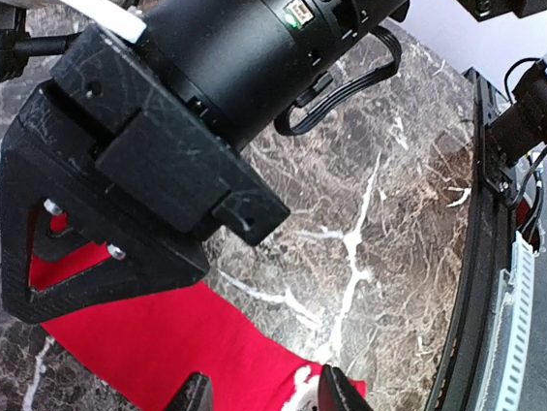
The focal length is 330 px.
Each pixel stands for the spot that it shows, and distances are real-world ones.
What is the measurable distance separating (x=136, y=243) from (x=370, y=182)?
22.6cm

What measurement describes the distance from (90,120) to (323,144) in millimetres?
223

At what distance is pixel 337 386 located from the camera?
2.95 inches

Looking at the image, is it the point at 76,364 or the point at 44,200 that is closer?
the point at 44,200

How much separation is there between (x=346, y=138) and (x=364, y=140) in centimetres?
2.0

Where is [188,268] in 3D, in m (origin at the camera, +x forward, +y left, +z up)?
(0.086, 0.023, -0.017)

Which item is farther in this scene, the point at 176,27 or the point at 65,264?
the point at 65,264

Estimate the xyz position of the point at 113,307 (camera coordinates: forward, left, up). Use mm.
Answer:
(158, 85, -55)

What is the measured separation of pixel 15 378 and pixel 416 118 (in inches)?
16.43

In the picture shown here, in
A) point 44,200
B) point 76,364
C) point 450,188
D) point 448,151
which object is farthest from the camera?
point 448,151

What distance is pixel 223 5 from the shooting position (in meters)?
0.073

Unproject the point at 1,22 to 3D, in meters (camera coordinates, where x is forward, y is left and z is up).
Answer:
(0.069, 0.086, 0.059)

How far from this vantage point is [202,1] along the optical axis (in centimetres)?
7.3

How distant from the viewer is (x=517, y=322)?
0.261m

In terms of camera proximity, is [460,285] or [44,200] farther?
[460,285]

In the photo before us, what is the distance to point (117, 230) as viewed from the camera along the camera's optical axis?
0.074 m

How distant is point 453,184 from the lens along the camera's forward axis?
1.032 ft

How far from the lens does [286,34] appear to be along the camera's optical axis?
8.0 cm

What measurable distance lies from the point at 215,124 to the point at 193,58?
0.72 inches

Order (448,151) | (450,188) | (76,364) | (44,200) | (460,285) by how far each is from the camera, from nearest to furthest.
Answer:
(44,200) → (76,364) → (460,285) → (450,188) → (448,151)

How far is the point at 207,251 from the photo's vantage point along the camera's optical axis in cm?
19.7

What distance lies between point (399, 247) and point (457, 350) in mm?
102

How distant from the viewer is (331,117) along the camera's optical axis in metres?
0.290
